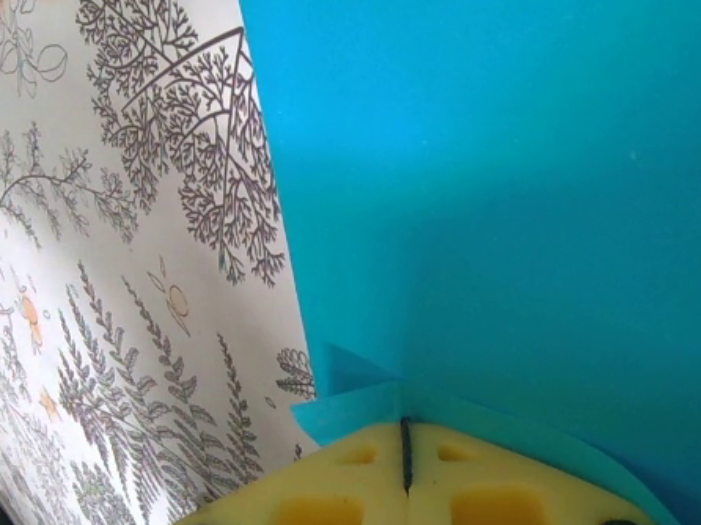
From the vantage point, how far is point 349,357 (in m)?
0.10

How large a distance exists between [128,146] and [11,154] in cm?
8.5

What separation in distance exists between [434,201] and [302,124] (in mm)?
26

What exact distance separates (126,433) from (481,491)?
154 mm

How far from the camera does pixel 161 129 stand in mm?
123

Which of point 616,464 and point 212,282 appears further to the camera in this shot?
point 212,282

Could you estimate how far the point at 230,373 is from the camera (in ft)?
0.44

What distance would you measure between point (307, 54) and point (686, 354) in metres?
0.06

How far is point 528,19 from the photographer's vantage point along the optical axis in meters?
0.06

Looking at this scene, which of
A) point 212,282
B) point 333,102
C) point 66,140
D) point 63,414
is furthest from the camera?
point 63,414

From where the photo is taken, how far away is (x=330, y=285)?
98 mm

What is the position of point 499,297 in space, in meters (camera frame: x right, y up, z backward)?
(0.018, -0.004, -0.073)

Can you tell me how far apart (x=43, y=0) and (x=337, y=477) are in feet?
0.43

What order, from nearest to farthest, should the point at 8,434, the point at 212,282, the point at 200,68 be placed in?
1. the point at 200,68
2. the point at 212,282
3. the point at 8,434

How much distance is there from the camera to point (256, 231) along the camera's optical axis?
0.11 m

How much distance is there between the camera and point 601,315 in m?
0.06

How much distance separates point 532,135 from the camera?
0.207ft

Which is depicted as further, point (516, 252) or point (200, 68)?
point (200, 68)

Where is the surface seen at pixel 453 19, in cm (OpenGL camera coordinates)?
(1.1, 2.7, -6.6)

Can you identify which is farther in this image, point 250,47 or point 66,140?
point 66,140

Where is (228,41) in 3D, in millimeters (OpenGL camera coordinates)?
(-20, 35, -98)

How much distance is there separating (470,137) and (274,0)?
3.8cm

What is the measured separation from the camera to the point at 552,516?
0.07 metres
